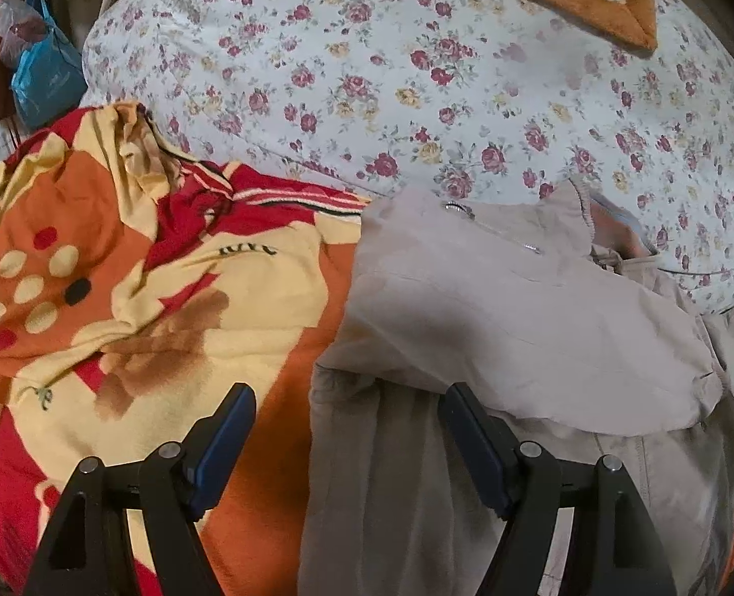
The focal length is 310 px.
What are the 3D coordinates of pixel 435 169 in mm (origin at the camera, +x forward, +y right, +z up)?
(290, 70, 129)

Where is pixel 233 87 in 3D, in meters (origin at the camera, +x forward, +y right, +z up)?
(0.284, -0.156, 0.254)

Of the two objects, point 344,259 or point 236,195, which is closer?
point 344,259

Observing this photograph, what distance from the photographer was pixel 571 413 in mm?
150

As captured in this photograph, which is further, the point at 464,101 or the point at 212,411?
the point at 464,101

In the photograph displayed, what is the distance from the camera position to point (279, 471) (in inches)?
5.11

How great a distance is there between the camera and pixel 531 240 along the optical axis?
263 millimetres

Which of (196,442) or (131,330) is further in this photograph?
(131,330)

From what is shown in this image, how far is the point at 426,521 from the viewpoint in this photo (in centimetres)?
10.8

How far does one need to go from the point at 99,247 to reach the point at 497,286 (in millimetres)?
372

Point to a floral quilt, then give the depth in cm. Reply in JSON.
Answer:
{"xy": [416, 90], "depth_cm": 26.8}

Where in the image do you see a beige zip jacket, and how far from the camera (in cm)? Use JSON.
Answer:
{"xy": [517, 317], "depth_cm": 20.0}

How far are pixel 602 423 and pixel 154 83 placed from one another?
614mm

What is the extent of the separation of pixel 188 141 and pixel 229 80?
94 mm

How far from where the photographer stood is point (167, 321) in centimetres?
18.0

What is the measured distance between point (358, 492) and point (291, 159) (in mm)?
316

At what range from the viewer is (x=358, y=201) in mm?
319

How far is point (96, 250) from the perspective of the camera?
22.5 centimetres

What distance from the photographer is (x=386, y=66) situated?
0.266 meters
